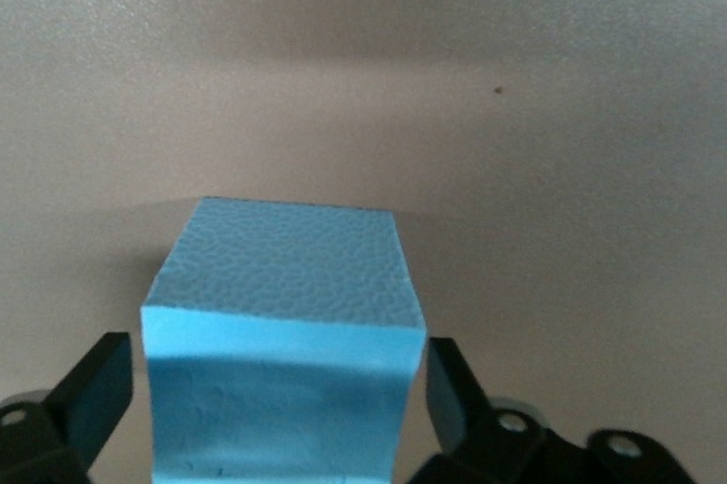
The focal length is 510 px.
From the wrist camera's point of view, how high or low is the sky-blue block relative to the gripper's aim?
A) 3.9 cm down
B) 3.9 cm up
B)

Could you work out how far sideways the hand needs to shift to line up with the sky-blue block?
0.5 cm right

